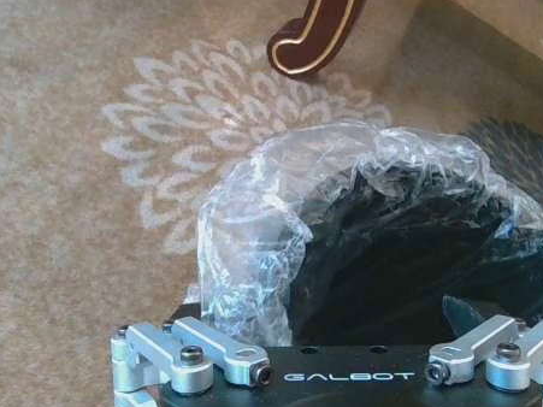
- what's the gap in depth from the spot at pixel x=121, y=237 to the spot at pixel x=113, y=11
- Depth difference is 185 mm.
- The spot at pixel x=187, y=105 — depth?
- Roughly 603 mm from the viewpoint.
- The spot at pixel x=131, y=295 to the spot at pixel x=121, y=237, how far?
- Approximately 61 mm.
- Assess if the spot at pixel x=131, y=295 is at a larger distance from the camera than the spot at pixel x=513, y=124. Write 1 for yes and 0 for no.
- 0
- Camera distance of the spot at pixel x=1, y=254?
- 425 mm from the camera.
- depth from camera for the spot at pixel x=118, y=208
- Close to 489 mm.
